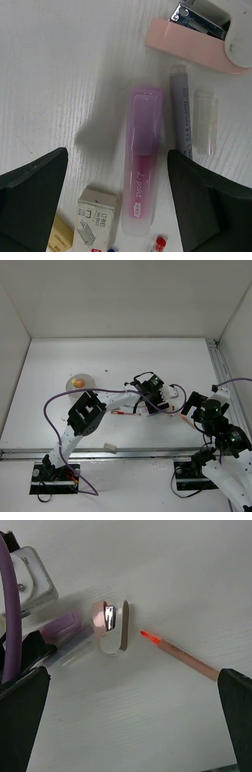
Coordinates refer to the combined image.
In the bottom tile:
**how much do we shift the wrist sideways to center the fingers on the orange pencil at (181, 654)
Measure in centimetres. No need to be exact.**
6 cm to the right to line up with the orange pencil at (181, 654).

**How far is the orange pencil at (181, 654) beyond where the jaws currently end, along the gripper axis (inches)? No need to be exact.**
About 4 in.

